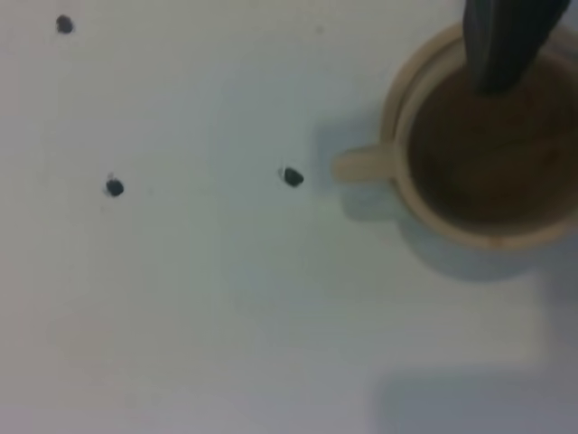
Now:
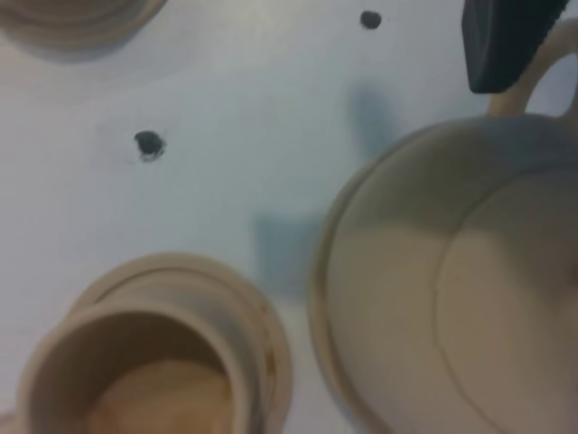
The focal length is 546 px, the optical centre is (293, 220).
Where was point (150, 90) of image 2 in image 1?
out of view
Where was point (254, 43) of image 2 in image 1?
out of view
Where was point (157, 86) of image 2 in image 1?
out of view
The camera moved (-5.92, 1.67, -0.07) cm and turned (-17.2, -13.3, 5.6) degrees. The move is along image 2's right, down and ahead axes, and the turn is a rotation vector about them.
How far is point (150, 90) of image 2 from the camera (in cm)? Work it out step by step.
Same point in image 1: out of view, so can't triangulate
Estimated depth ~ 19.2 cm
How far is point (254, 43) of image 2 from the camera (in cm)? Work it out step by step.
Same point in image 1: out of view, so can't triangulate
Estimated depth ~ 18.8 cm
